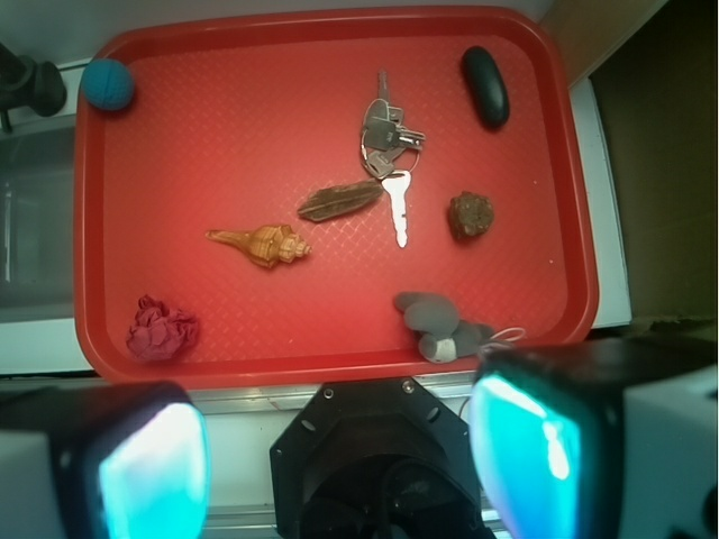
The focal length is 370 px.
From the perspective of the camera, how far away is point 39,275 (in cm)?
32.4

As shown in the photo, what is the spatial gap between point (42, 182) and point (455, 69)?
0.399m

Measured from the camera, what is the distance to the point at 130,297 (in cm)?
30.9

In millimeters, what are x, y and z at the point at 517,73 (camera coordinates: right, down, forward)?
(160, -183, 324)

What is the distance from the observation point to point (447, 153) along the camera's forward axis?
31.9 centimetres

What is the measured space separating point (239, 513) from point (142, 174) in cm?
30.3

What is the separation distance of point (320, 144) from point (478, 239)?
0.158m

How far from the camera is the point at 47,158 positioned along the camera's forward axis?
0.332 m

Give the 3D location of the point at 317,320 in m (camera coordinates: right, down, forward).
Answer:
(-0.020, 0.038, 0.308)

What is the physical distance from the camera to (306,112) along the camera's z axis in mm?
323

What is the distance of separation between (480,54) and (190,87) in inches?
10.16

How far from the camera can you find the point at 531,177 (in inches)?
12.59

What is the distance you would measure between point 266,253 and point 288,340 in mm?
74

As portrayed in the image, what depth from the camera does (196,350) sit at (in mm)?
306

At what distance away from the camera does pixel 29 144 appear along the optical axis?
1.088 ft

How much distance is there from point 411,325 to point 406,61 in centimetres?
23.5

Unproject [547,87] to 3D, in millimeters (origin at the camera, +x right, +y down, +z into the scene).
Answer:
(182, -166, 313)

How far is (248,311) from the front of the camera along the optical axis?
30.9cm
